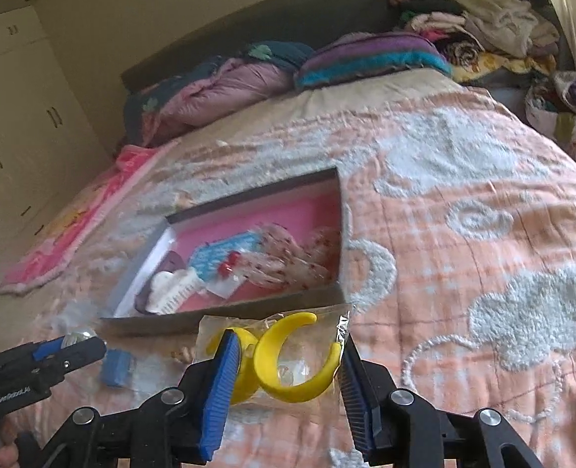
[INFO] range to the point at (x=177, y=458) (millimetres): 53
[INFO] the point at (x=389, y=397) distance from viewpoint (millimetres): 69
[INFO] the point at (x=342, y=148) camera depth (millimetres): 556
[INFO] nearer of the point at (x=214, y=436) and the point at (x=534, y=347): point at (x=214, y=436)
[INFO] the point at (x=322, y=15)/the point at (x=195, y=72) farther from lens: point at (x=322, y=15)
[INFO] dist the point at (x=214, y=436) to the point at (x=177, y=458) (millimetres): 13
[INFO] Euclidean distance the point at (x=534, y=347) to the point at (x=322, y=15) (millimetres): 2105
